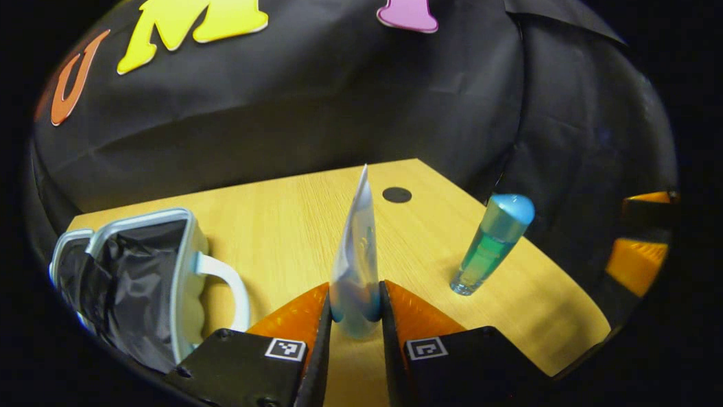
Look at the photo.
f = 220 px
In this image, is the bottle seen at <493, 243> over 20 cm away from the camera? No
Which object, the point at <291, 117> or the point at <345, 169>, has more distance to the camera? point at <345, 169>
Check: the point at <418, 42> nearer than 60 cm to camera? Yes
Is the point at <322, 354> more in the foreground than the point at <409, 205>? Yes
What's the camera's distance to the point at <475, 316>? (in cm) 17.9
